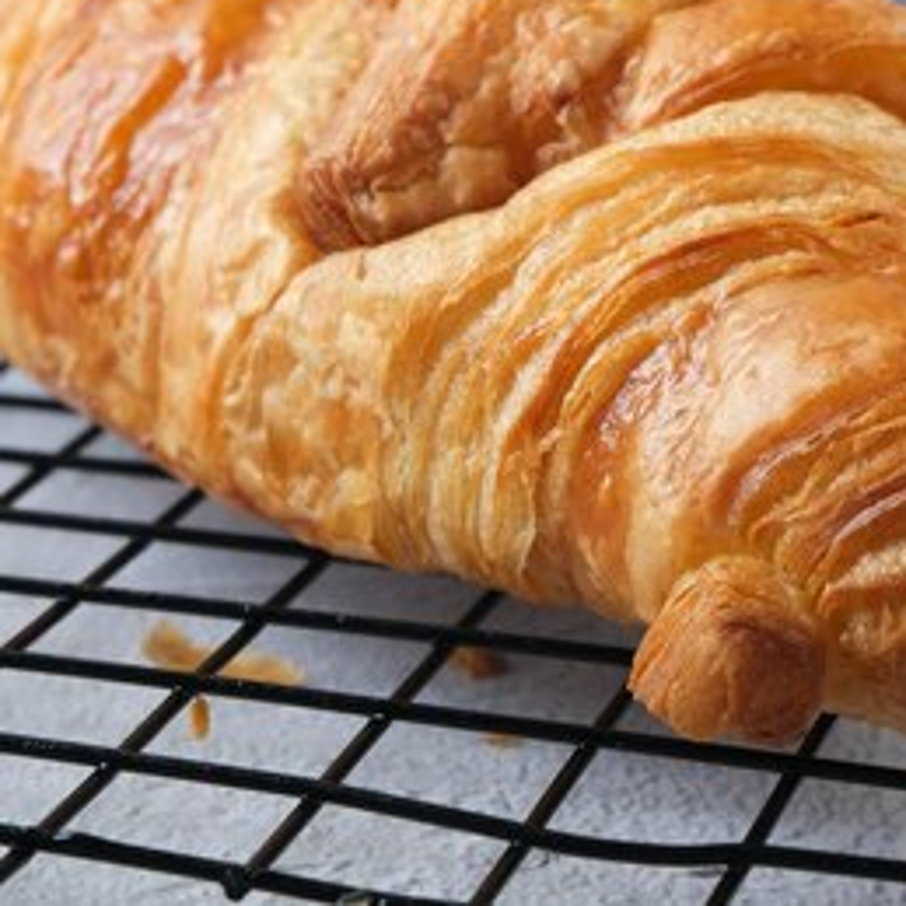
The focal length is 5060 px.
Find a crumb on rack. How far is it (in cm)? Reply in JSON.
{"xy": [197, 655], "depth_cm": 48.7}
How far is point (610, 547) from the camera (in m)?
0.45
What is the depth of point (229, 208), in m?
0.50
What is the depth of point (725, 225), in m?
0.46
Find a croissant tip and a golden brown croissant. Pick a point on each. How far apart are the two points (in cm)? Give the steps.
Croissant tip: at (732, 655), depth ≈ 43.0 cm
Golden brown croissant: at (582, 288), depth ≈ 45.9 cm
Gap across the image ≈ 3.1 cm
Depth gap = 45.9 − 43.0 = 2.9 cm
Straight-line distance = √(gap across the image² + depth gap²) = √(3.1² + 2.9²) = 4.2 cm
